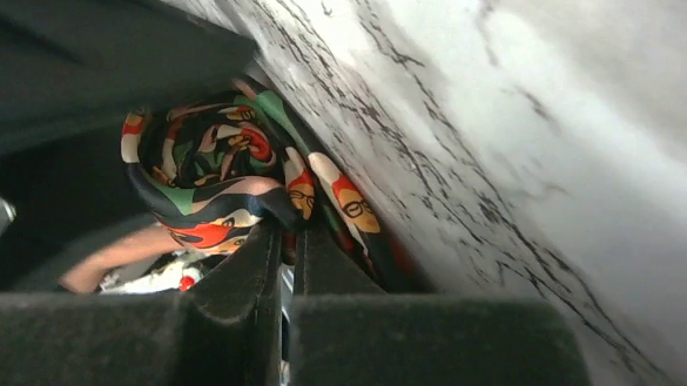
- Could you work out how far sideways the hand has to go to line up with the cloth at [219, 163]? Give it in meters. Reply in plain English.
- Centering the tool tip on the cloth at [219, 163] calls for a sideways translation of 0.022 metres left.
